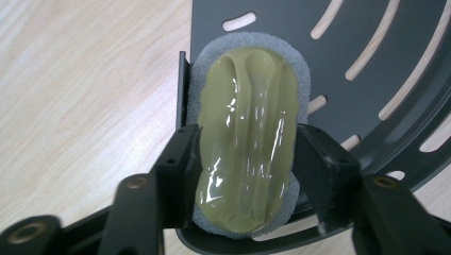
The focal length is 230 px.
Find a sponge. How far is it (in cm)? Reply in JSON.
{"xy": [238, 40], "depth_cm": 14.1}
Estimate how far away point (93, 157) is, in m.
0.17
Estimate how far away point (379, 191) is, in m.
0.06
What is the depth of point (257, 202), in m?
0.13
